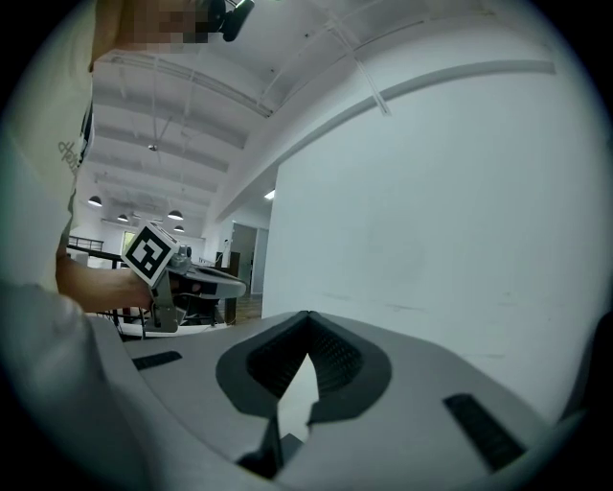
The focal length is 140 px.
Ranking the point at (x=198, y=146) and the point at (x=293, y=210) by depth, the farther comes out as the point at (x=198, y=146).
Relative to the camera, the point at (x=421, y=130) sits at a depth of 43 cm.
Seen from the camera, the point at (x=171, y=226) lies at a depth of 466 cm.
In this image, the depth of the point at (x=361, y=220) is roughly 60 cm.
